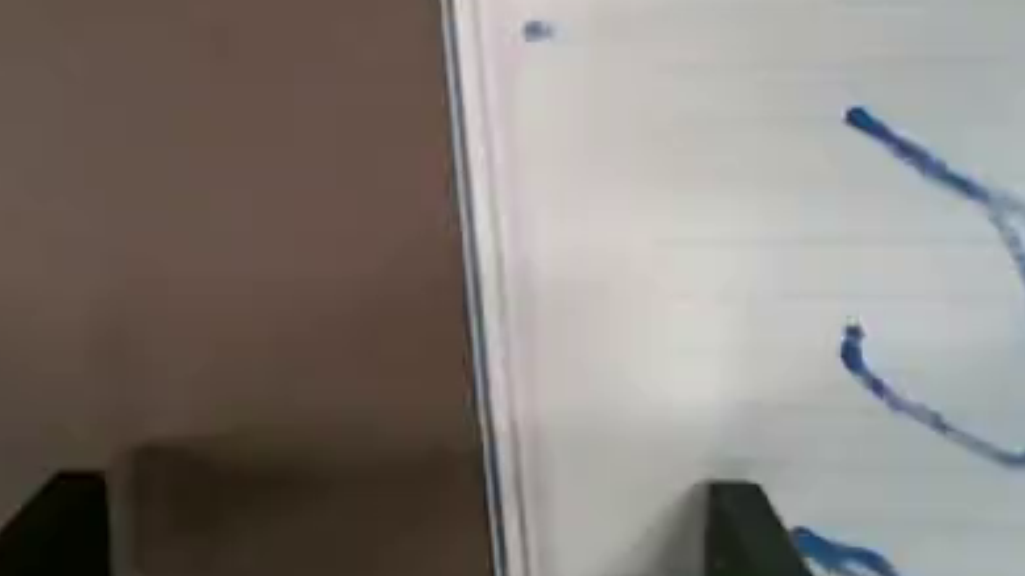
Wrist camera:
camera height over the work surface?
15 centimetres

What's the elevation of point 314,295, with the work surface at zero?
0 centimetres

